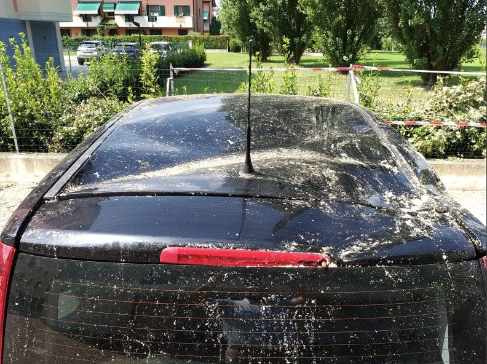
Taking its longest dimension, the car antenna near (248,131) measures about 38 cm.
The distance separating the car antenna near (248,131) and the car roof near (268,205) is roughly 24 cm.
